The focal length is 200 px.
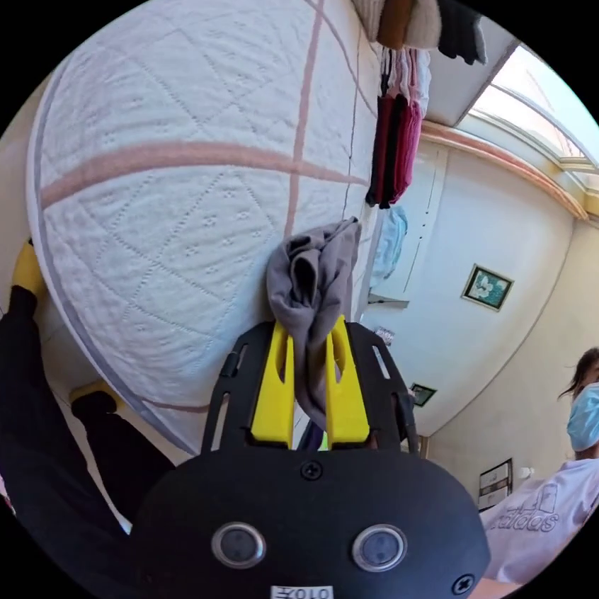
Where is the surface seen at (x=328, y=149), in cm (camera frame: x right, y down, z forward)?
(3.6, -19.0, 21.0)

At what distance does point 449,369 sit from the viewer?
2.266m

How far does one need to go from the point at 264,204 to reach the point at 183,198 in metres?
0.071

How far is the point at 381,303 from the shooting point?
231.1 cm

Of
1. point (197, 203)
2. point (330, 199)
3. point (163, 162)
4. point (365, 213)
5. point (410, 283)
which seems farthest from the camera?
point (410, 283)

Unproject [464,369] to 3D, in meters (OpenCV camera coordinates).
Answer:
(2.389, 0.946, 2.148)

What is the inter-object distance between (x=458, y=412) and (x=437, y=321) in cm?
201.1

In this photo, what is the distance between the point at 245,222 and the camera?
137mm

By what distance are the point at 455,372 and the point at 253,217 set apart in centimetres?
331.3

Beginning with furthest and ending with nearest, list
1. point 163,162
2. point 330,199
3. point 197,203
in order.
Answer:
point 330,199
point 197,203
point 163,162

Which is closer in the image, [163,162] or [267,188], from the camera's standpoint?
[163,162]

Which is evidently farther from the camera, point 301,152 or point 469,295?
point 469,295

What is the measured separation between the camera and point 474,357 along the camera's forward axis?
2.027m

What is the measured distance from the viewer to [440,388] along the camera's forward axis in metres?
2.449

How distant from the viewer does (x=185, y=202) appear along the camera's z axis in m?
0.091

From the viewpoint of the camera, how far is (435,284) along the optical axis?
1976 millimetres

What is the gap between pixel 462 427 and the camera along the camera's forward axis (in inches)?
83.31

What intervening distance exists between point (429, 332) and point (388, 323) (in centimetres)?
56.9

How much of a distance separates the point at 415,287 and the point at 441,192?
3.550ft

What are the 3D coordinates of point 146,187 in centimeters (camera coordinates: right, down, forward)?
(-7.1, -5.4, 6.9)

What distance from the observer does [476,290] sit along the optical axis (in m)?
1.748

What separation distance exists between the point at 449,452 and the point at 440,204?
3.647 metres
